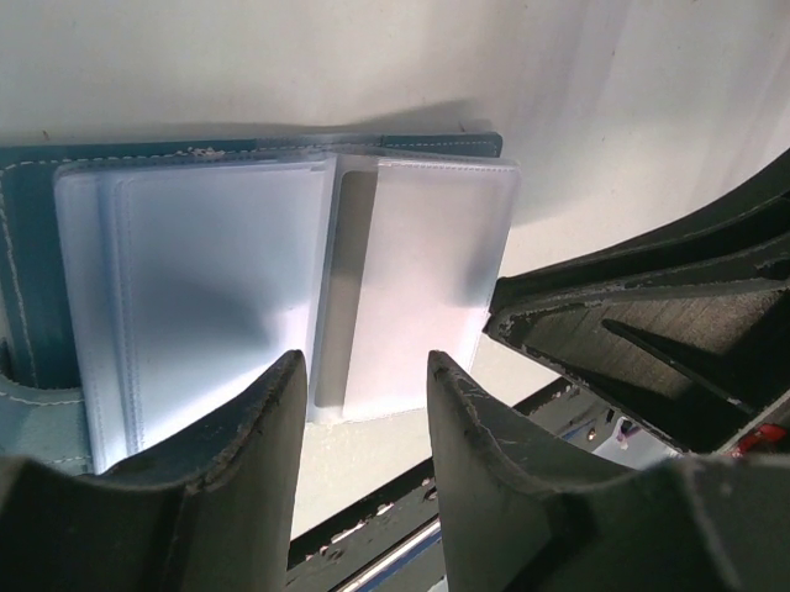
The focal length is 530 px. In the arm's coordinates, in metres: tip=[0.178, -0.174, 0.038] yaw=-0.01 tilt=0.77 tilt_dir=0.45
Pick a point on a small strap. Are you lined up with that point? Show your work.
Small strap: at (31, 424)
Where the gripper would land if it went straight down: (313, 322)
Error right in the image ≈ -0.077 m
Error up in the image ≈ 0.011 m (as if seen from straight overhead; perspective puts the point's pixel below the landing spot)
Image right, in the arm's axes = (cos(yaw), sin(yaw)) = (cos(-0.01), sin(-0.01)) = (1.000, -0.010)
Image up, in the arm's axes = (-sin(yaw), cos(yaw)) = (0.010, 1.000)
Move = error right × image right + error up × image up = -0.077 × (1.000, -0.010) + 0.011 × (0.010, 1.000) = (-0.077, 0.012) m
New position = tip + move = (0.178, -0.174) + (-0.077, 0.012) = (0.101, -0.162) m
Distance to move = √((-0.077)² + 0.012²) = 0.078 m
Lined up (within 0.02 m)? 0.078 ≥ 0.02, so no
